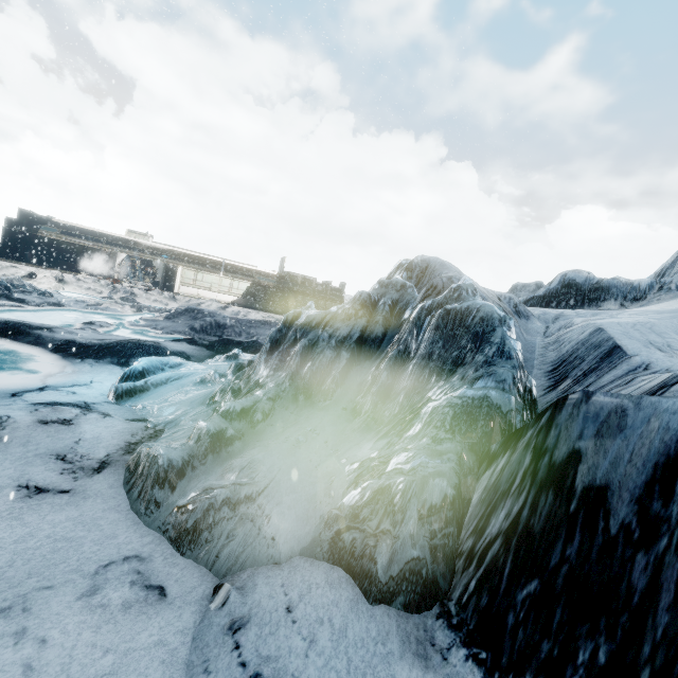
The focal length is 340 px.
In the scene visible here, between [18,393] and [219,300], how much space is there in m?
29.5

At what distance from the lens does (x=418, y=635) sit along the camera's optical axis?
3.09 m

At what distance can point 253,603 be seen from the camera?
3.43m

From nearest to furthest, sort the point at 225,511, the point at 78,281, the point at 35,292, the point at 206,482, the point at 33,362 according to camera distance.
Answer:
the point at 225,511, the point at 206,482, the point at 33,362, the point at 35,292, the point at 78,281

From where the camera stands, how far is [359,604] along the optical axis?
330 cm

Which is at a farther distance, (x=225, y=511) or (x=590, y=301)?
(x=590, y=301)

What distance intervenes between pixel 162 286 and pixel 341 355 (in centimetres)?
3359

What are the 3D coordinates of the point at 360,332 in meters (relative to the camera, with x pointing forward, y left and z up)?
(6.54, -0.42, 0.13)

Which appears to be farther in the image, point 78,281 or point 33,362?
point 78,281

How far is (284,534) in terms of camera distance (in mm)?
4004

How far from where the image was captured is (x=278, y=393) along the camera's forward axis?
5.89 m

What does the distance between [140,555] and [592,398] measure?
5.14 m

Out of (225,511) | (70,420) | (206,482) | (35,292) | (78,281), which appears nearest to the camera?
(225,511)

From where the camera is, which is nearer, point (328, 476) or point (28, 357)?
point (328, 476)

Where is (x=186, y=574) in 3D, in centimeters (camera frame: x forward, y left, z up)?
(395, 177, -274)

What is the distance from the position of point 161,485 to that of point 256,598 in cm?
215

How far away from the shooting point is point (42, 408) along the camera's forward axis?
262 inches

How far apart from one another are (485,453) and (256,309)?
35.8m

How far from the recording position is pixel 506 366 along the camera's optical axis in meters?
4.11

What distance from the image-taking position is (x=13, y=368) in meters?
9.67

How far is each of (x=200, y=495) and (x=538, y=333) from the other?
8.29 m

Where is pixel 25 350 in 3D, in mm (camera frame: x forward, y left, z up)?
(11125, 10273, -365)

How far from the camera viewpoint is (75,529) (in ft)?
14.1
